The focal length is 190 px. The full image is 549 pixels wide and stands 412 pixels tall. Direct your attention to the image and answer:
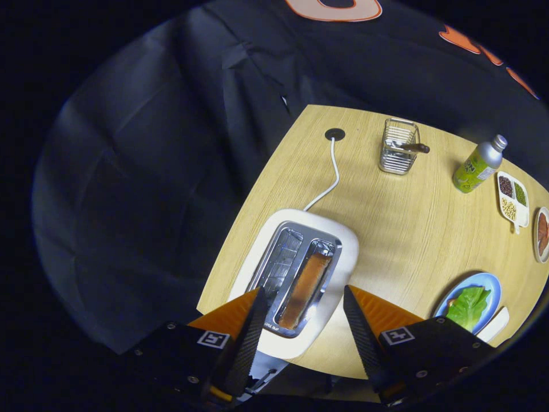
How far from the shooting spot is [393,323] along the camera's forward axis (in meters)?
0.07

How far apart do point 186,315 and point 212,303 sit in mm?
388

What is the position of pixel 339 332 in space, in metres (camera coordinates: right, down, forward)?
(0.116, 0.284, 0.269)

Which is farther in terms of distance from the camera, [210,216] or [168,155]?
[210,216]

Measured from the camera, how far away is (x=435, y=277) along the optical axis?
9.30 inches

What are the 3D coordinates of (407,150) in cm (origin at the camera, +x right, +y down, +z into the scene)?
(22.5, -11.7, 25.3)

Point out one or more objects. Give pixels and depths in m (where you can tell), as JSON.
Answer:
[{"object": "small plate", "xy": [543, 234]}, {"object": "white toaster", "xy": [298, 274], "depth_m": 0.200}, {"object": "blue plate", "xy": [490, 283]}, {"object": "wire basket", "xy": [394, 144]}, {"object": "green bottle", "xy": [476, 166]}]

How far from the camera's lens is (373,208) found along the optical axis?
352mm

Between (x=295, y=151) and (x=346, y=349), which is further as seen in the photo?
(x=295, y=151)

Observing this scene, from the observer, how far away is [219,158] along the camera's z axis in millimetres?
750

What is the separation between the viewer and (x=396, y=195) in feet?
1.12

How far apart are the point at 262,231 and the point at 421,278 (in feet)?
1.04

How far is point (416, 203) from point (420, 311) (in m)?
0.26

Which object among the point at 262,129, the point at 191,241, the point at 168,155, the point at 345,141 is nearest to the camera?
the point at 345,141

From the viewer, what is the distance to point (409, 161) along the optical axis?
301 mm

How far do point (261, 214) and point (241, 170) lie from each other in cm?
50.7

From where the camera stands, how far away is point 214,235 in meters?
0.76

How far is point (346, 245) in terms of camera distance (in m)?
0.19
